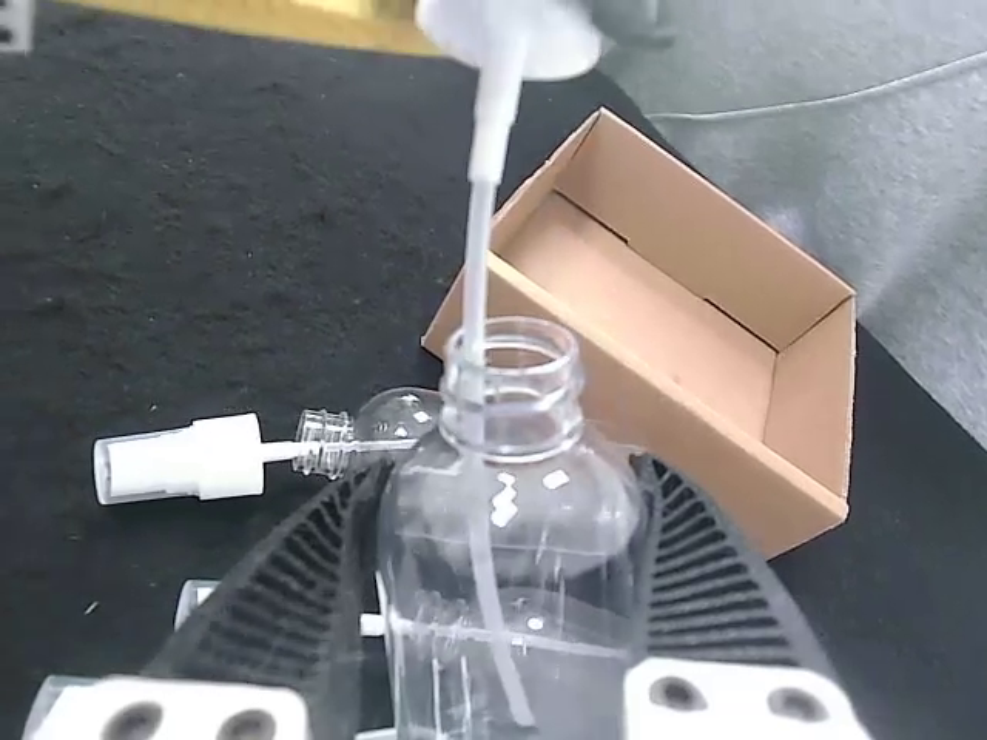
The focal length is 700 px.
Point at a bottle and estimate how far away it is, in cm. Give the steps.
Location: (515, 515)
Endpoints: (380, 528), (645, 528)
Apparent span = 645 - 380 = 265 px
Physical span ~ 4.3 cm
Distance from the camera = focal length * physical span / apparent span = 700 * 4.3 / 265 = 11.4 cm
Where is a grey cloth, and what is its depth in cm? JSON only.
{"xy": [830, 114], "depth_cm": 36.8}
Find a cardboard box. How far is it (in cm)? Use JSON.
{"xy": [714, 332], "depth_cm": 34.1}
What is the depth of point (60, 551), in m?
0.174
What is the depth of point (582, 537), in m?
0.105
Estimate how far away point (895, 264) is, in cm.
39.1
